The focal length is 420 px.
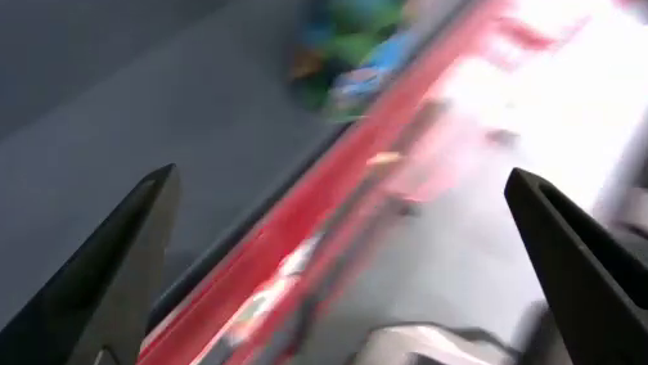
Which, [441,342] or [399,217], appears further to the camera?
[399,217]

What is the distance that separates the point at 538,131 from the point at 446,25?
1.48 m

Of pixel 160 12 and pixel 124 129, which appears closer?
pixel 124 129

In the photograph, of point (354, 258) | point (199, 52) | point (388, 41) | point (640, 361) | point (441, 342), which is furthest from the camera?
point (354, 258)

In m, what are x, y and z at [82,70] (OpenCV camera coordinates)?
(-0.163, -0.076, 0.284)

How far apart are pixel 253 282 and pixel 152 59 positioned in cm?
17.3

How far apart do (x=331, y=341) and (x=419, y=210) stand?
51.4cm

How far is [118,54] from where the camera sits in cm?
29.6

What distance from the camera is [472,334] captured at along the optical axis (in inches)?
40.42

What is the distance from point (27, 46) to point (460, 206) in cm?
132.8

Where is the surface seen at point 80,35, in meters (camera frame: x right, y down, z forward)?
(-0.174, -0.105, 0.299)

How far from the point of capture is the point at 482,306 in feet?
4.19

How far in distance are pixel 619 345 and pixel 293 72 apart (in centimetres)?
27.0

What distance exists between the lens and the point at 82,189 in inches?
9.43

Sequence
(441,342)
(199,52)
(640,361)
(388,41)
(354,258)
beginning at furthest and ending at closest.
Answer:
1. (354,258)
2. (441,342)
3. (199,52)
4. (388,41)
5. (640,361)

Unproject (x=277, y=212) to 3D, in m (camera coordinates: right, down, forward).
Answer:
(-0.029, 0.019, 0.256)

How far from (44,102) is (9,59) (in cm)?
4.5

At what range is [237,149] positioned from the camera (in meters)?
0.27

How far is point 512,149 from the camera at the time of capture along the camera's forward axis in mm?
1603

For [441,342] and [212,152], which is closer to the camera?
[212,152]

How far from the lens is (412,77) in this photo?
337 mm

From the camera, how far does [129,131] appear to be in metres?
0.27

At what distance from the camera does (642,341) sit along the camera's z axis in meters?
0.08
